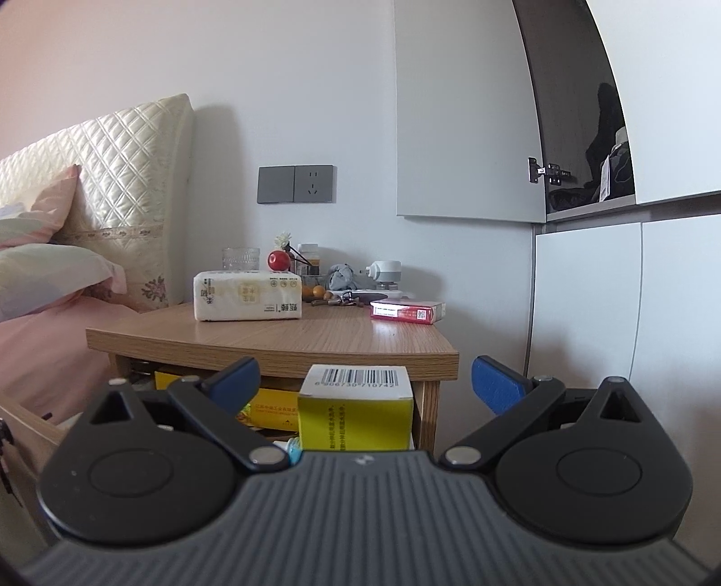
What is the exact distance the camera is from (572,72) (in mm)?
665

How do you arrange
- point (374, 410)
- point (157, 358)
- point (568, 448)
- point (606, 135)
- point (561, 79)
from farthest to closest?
1. point (561, 79)
2. point (606, 135)
3. point (157, 358)
4. point (374, 410)
5. point (568, 448)

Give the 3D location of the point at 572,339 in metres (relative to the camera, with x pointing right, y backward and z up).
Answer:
(0.397, -0.551, -0.118)

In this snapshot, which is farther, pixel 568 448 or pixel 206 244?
pixel 206 244

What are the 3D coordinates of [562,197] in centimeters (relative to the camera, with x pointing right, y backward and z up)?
(44.2, -65.0, 18.3)

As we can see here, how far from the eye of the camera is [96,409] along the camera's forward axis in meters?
0.06

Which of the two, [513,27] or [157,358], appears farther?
[513,27]

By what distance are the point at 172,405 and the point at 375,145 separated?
735mm

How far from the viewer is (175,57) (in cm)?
70.0

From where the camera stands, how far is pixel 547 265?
670 millimetres

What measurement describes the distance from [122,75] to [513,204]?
1.21 metres

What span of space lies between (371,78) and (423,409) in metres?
0.74

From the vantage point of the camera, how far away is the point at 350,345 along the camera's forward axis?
0.30 m

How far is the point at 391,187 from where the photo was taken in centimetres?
73.0

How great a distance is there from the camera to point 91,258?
444mm

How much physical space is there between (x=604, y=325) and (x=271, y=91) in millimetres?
871

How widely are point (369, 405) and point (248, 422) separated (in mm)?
260

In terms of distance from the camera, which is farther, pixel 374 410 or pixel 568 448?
pixel 374 410

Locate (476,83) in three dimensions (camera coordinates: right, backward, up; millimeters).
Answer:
(267, -682, 473)

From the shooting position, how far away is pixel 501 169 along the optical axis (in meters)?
0.70

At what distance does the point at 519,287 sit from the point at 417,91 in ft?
1.71

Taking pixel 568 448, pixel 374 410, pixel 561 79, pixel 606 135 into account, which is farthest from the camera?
pixel 561 79

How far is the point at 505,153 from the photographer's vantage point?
69.3 centimetres
